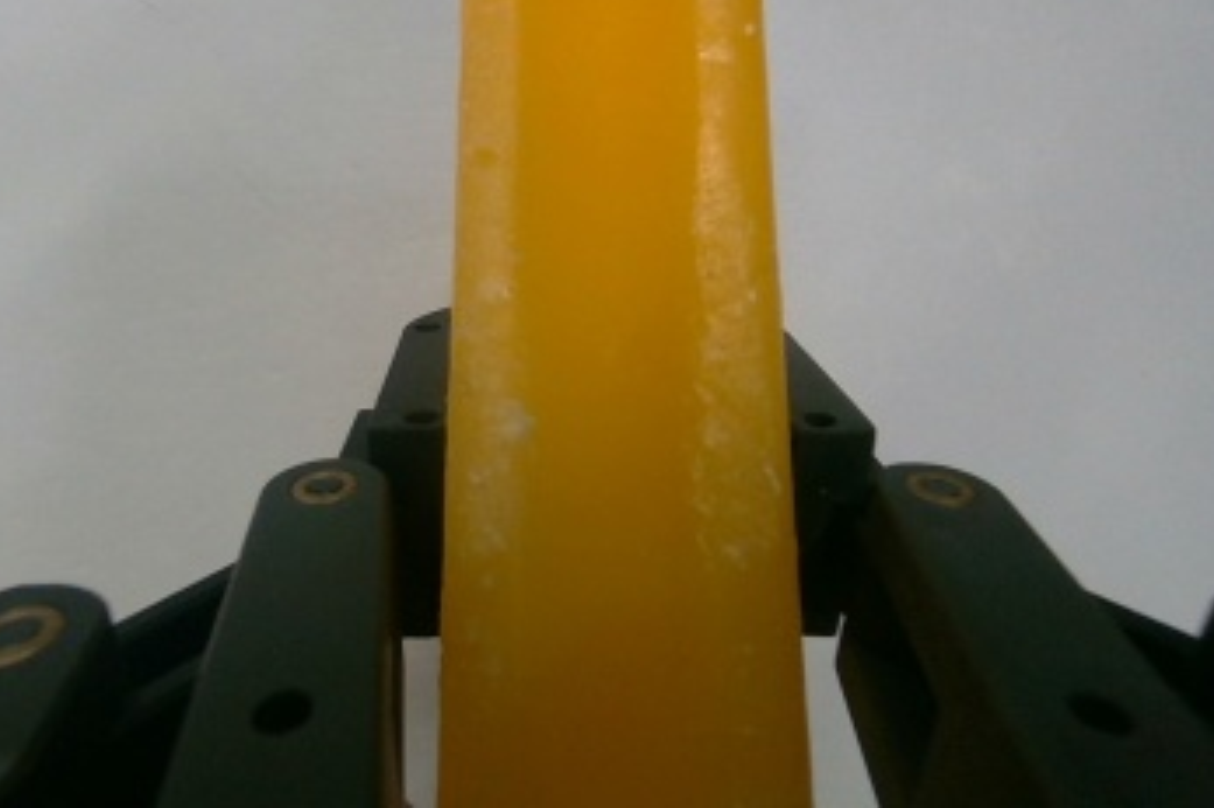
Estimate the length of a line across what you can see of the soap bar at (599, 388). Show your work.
Actual size ~ 3.3 cm
Opposite edges: (453, 388), (785, 388)
Size in the image = 785 - 453 = 332 px
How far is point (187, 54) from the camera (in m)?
0.159
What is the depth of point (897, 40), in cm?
17.7
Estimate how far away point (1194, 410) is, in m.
0.169
